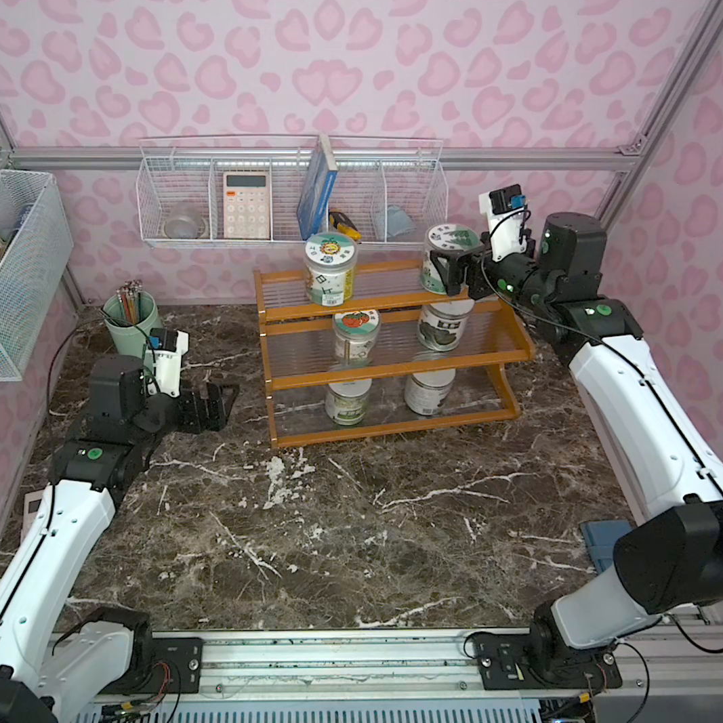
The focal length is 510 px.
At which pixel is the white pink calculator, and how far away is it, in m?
(248, 213), 0.961 m
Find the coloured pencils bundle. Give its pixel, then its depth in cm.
(129, 292), 100.8 cm
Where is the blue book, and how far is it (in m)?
(320, 181), 0.873 m
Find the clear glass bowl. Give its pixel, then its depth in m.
(182, 226), 0.972 m
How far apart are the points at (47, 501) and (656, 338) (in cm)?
105.2
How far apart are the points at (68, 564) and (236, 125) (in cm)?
78.2
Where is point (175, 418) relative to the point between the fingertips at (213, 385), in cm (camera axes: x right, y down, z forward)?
-3.4, 3.4, -10.9
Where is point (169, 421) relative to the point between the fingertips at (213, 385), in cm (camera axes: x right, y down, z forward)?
-4.0, 3.6, -12.0
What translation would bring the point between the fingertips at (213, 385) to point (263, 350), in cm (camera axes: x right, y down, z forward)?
7.1, -5.3, 11.9
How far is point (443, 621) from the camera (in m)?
0.789
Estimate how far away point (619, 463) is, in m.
0.979
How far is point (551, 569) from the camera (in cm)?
83.8
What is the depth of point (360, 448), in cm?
98.0
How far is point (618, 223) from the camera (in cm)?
106.6
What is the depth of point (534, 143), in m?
0.977
